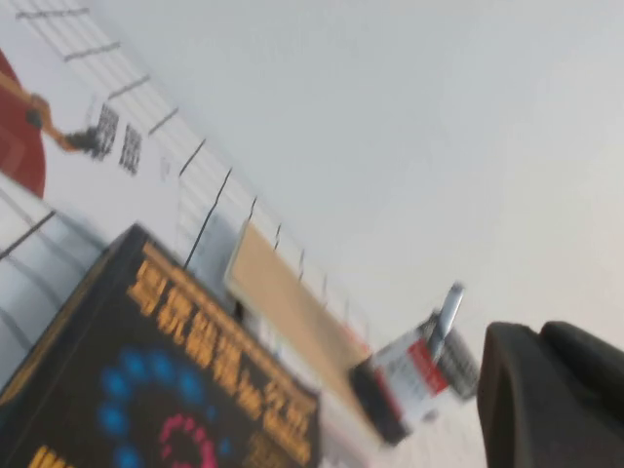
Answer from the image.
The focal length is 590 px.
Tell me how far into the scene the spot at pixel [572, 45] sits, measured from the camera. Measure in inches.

27 in.

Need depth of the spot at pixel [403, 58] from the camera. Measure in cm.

That's 70 cm.

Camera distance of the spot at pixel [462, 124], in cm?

72 cm.

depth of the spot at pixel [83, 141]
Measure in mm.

Somewhere near 468 mm.

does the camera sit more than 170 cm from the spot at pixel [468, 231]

No.

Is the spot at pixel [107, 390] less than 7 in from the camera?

No.

